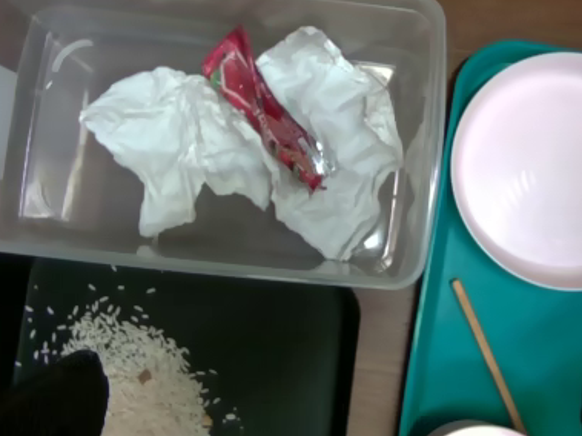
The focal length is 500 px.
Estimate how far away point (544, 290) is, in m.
0.400
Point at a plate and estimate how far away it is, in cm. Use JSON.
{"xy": [568, 169], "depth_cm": 40.7}
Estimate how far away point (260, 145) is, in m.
0.367
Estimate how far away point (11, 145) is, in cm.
37.4
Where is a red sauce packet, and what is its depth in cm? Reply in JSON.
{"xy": [269, 108], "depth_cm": 36.7}
